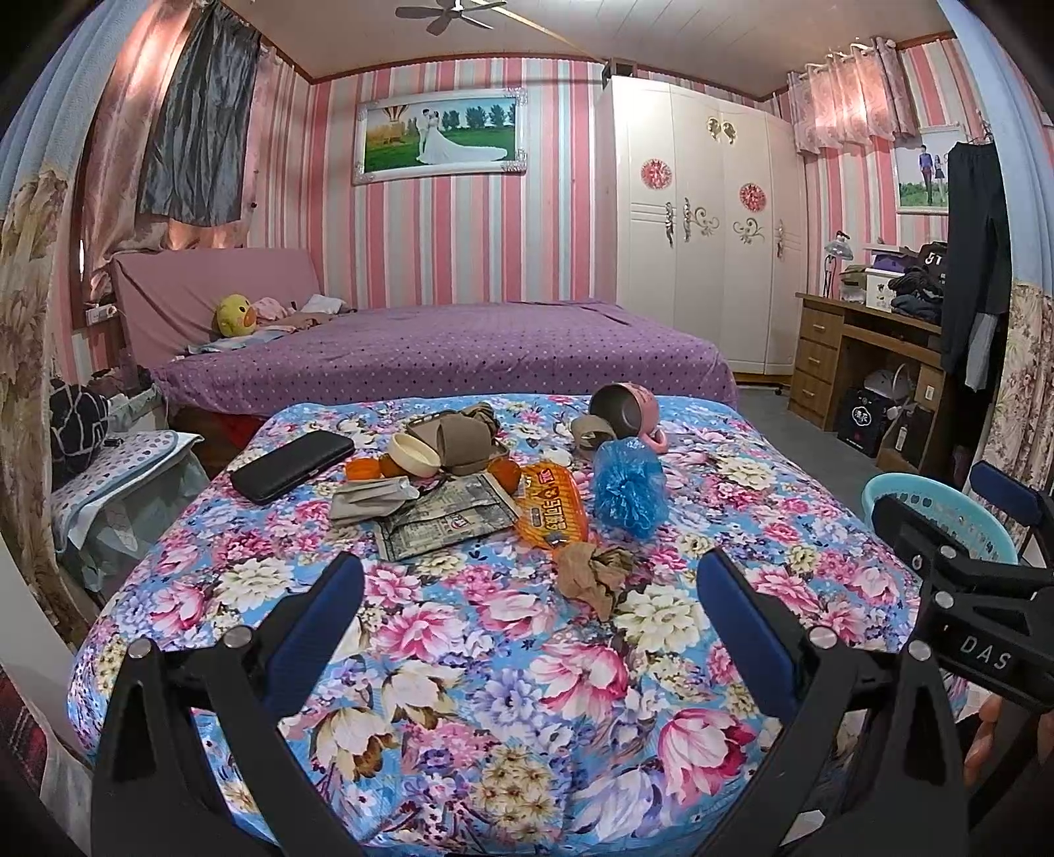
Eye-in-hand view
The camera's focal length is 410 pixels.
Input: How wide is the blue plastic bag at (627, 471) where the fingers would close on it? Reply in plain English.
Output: Roughly 6.3 centimetres.
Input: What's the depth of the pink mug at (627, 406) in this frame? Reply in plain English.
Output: It's 47.3 centimetres away.
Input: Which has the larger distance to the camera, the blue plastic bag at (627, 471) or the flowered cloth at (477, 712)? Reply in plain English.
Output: The blue plastic bag, it's more distant.
